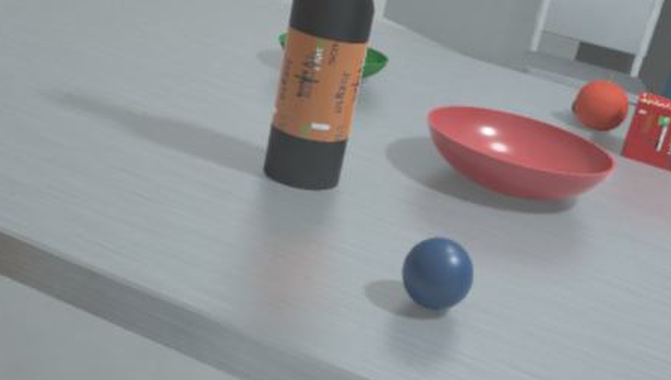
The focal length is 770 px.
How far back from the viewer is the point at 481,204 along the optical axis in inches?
24.92

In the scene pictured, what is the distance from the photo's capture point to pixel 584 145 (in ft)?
2.38

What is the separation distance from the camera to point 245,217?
524mm

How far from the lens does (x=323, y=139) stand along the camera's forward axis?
57.6 centimetres

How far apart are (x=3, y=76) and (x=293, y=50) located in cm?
29.1

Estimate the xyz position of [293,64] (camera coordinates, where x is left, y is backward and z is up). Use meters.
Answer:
(0.030, -0.563, 0.091)

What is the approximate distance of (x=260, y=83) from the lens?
84.8 cm

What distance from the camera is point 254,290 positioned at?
1.439 feet

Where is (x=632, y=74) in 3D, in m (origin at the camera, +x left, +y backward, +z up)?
(-1.084, -2.716, 0.422)

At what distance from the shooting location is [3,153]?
1.805 ft

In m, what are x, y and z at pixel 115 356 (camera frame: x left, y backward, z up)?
(0.387, -1.443, -0.295)

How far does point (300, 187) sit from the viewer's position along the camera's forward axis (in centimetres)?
58.9

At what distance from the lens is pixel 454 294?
0.43 metres
